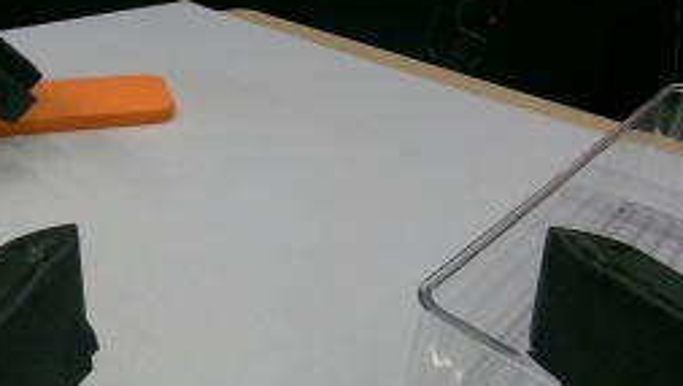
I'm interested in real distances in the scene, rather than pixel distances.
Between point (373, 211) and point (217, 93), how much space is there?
19.9 centimetres

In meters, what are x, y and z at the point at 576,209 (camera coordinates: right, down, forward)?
(0.098, 0.007, 0.265)

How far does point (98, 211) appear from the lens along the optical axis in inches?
12.10

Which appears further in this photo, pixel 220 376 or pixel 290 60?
pixel 290 60

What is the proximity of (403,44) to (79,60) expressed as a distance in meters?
1.40

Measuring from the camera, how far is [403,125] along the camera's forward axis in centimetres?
44.9

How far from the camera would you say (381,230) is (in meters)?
0.32

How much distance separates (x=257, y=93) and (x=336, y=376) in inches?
11.81

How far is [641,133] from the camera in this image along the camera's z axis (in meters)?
0.31

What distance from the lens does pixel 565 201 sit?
0.24 m

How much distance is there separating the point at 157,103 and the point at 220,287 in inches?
7.90

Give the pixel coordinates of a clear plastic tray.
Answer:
(552,187)

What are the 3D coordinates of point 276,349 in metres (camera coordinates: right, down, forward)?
(-0.027, 0.064, 0.236)

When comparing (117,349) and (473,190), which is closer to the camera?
(117,349)

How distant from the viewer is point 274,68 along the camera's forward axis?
53.0 centimetres

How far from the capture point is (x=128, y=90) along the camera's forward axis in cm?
42.9

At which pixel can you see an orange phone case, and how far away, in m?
[71, 103], 0.399 m

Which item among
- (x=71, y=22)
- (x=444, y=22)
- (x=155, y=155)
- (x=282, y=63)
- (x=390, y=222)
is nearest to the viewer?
(x=390, y=222)

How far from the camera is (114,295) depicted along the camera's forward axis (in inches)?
9.88
